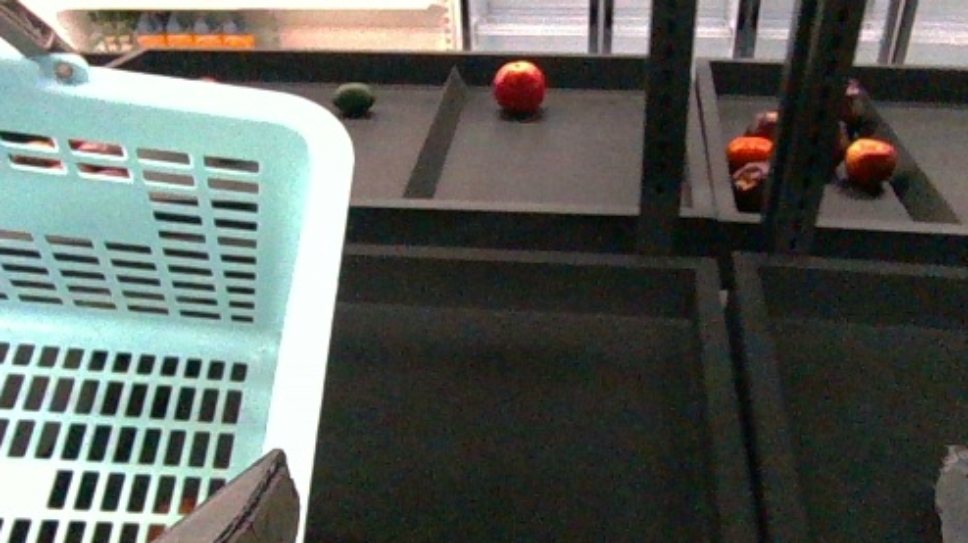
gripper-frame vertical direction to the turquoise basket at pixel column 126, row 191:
down
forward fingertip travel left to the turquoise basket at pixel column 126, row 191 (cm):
27.9
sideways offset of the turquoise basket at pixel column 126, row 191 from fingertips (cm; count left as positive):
21.0
